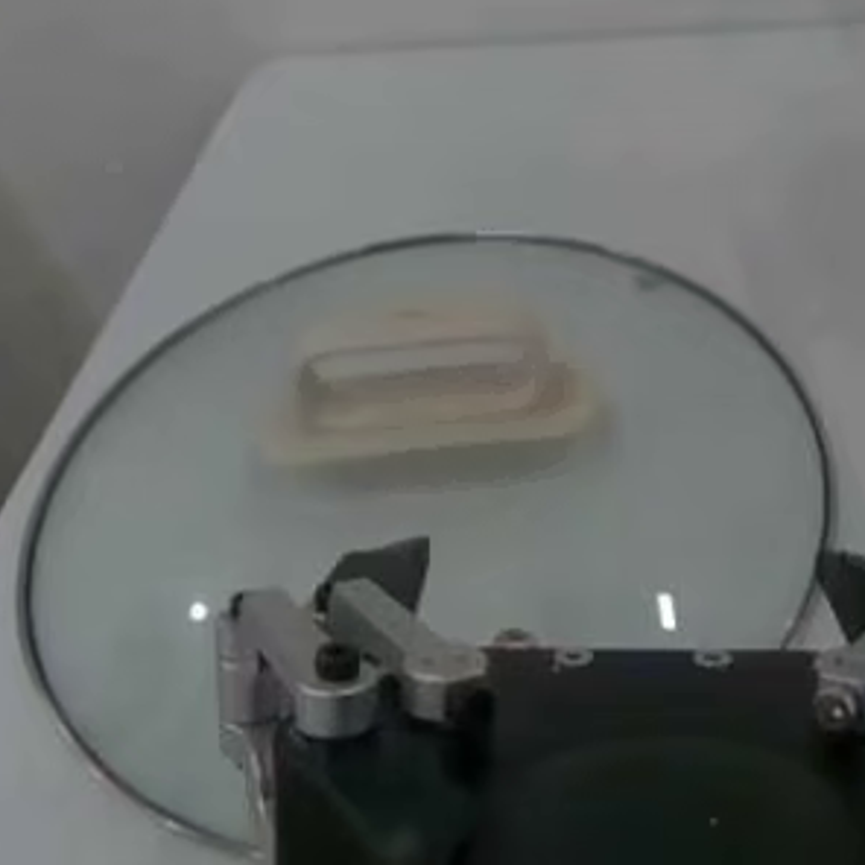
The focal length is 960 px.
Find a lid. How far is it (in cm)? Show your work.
Location: (591, 445)
Edge pixels: (27, 649), (782, 365)
Apparent size = √((782 - 27)² + (649 - 365)²) = 807 px
Actual size ≈ 28.1 cm
Depth = focal length · actual size / apparent size = 960 · 28.1 / 807 = 33.4 cm
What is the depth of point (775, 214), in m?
0.475
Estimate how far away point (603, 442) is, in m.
0.357
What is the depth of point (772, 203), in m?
0.482
